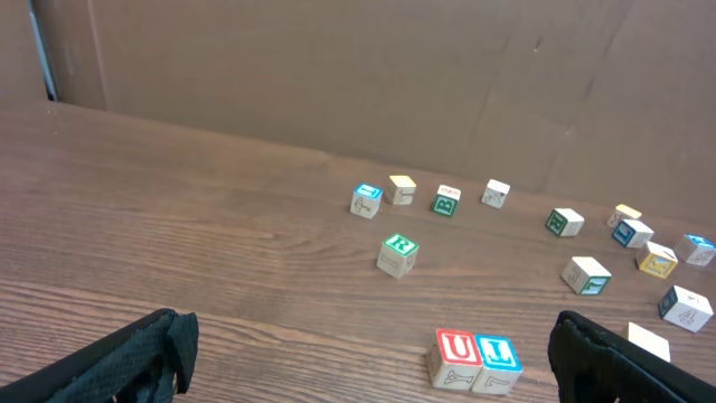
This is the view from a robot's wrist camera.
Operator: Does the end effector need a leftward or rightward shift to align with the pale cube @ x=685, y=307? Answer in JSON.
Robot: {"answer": "right"}
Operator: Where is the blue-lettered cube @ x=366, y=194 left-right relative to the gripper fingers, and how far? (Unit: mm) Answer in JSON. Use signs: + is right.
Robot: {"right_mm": 9}
